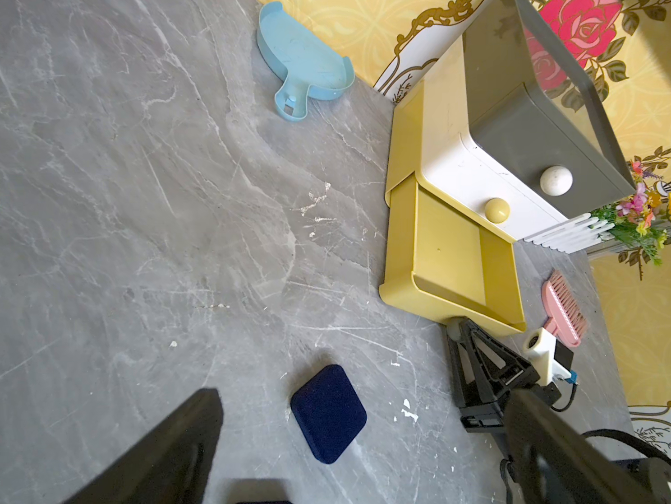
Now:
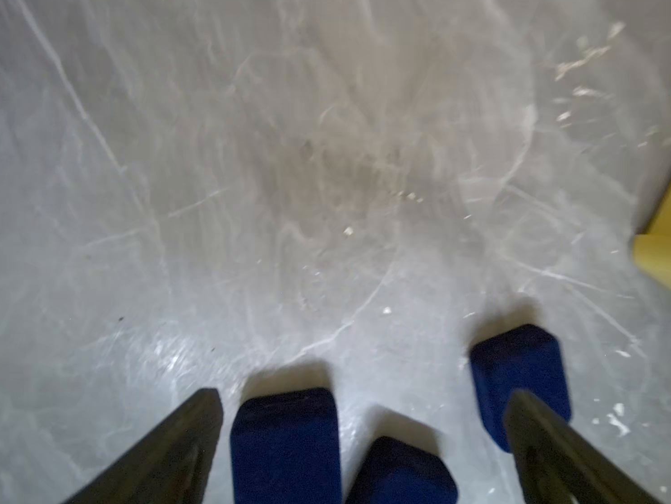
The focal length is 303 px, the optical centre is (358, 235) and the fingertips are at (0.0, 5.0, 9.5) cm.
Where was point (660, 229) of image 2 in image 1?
[385, 281]
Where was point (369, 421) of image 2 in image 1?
[219, 498]
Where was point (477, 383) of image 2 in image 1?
[300, 426]
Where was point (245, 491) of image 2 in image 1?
out of view
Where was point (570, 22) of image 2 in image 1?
[300, 186]
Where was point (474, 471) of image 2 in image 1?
[321, 501]
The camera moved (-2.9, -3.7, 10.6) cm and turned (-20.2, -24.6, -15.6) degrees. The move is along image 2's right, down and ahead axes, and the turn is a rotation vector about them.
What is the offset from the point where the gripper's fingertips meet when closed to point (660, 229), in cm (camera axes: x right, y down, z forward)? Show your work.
Match in image 1: (385, 281)
Lens distortion: small
Without the rotation = (385, 281) rotated by (20.2, 24.6, 15.6) degrees = (530, 198)
Shift in x = 530 - 660 = -130 px
Pixels from centre = 530 - 358 = 172 px
Depth = (focal length * move right - pixels from centre * move ahead) / shift = (303 * (-2.9) - 172 * 10.6) / (-130) = (-878.7 - 1823.2) / (-130) = -2701.9 / (-130) = 20.8 cm
Right of the camera = (x - centre x) * depth / focal length = (660 - 358) * 20.8 / 303 = 20.7 cm
Down from the camera = (y - centre y) * depth / focal length = (229 - 235) * 20.8 / 303 = -0.4 cm
Offset = (right, down, depth) - fingertips = (20.7, -0.4, 20.8) - (0.0, 5.0, 9.5) = (20.7, -5.4, 11.3) cm
Would closing now pinch that exact spot? no
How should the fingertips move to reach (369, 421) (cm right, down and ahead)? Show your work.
Match in image 1: (219, 498)
Lens distortion: small
Without the rotation = (219, 498) rotated by (20.2, 24.6, 15.6) degrees = (333, 316)
Shift in y = 316 - 421 = -105 px
Pixels from centre = 316 - 235 = 81 px
Depth = (focal length * move down - pixels from centre * move ahead) / shift = (303 * (-3.7) - 81 * 10.6) / (-105) = (-1121.1 - 858.6) / (-105) = -1979.7 / (-105) = 18.9 cm
Right of the camera: about 0.7 cm
Down from the camera: about 10.8 cm
Offset = (right, down, depth) - fingertips = (0.7, 10.8, 18.9) - (0.0, 5.0, 9.5) = (0.7, 5.8, 9.4) cm
Would closing now pinch that exact spot? no
